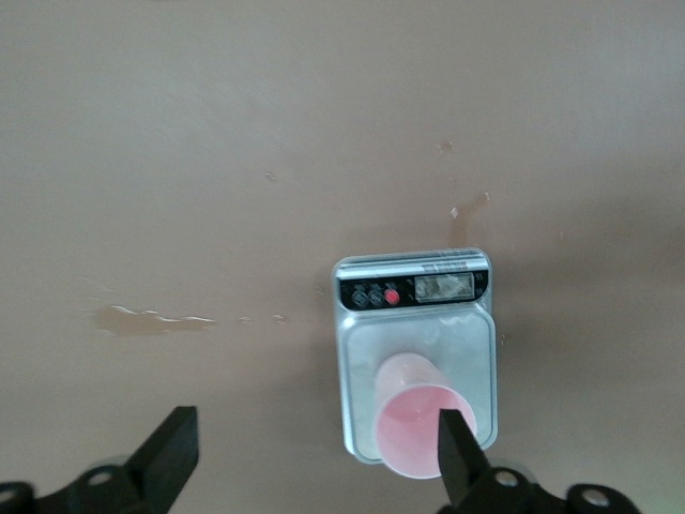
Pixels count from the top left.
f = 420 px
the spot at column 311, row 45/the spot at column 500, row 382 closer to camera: The spot at column 311, row 45
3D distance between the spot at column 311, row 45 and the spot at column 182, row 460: 33.7 cm
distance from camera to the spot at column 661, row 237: 40.7 cm
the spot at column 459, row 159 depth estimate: 38.2 cm
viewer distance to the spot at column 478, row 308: 38.1 cm
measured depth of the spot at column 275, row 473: 43.7 cm
